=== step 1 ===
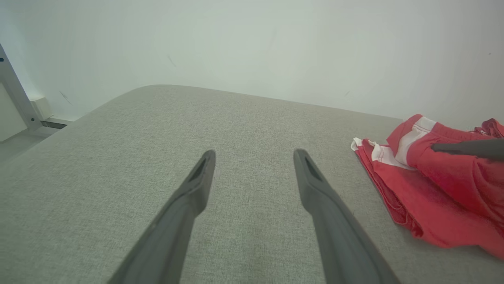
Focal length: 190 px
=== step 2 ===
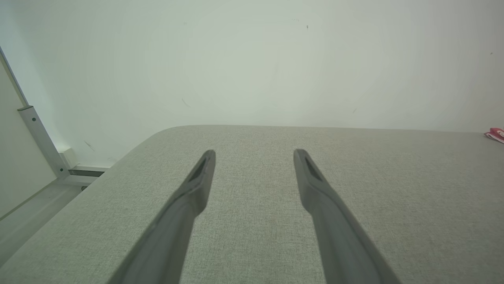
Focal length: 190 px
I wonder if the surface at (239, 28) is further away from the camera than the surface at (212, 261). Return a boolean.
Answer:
True
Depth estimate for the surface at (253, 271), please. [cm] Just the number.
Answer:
19.7
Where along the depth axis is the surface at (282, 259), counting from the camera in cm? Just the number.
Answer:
20.6
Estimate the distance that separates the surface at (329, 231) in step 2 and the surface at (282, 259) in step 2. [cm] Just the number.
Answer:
16.4
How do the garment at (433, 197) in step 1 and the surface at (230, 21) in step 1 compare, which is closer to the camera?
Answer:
garment at (433, 197) in step 1
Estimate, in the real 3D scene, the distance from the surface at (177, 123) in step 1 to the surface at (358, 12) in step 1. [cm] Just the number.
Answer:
57.6
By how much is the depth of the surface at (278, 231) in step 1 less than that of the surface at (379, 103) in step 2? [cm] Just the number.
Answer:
44.1
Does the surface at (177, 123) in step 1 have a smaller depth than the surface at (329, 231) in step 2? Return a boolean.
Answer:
False
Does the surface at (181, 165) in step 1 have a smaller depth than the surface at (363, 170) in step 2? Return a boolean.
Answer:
True
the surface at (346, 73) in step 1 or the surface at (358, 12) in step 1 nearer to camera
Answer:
surface at (358, 12) in step 1
